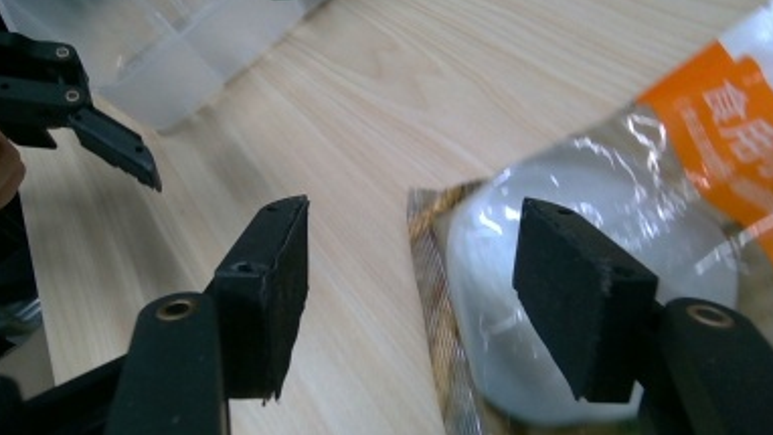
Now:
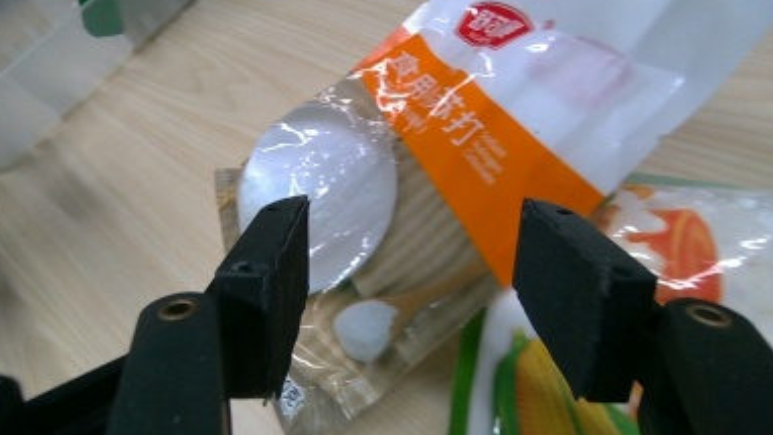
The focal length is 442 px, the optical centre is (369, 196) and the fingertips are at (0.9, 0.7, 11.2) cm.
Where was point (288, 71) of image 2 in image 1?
[494, 69]
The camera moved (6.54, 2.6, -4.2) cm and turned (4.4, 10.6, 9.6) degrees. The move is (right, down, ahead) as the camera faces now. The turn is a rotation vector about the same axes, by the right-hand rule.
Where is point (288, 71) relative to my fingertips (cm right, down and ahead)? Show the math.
Match in image 1: (494, 69)
Lens distortion: small
With the camera's turn undone = (494, 69) rotated by (-4.4, -10.6, -9.6) degrees = (389, 97)
Disparity in x = 389 - 288 = 101 px
Pixels from centre = 389 - 369 = 20 px
Depth = (focal length × move right - pixels from centre × move ahead) / disparity = (442 × 6.54 - 20 × (-4.2)) / 101 = (2890.68 - (-84)) / 101 = 2974.68 / 101 = 29.5 cm
Right of the camera = (x - centre x) × depth / focal length = (288 - 369) × 29.5 / 442 = -5.4 cm
Down from the camera = (y - centre y) × depth / focal length = (71 - 196) × 29.5 / 442 = -8.3 cm
From the fingertips = (right, down, depth) - fingertips = (-5.4, -8.3, 29.5) - (0.9, 0.7, 11.2) = (-6.3, -9.0, 18.3) cm
Between the fingers? no
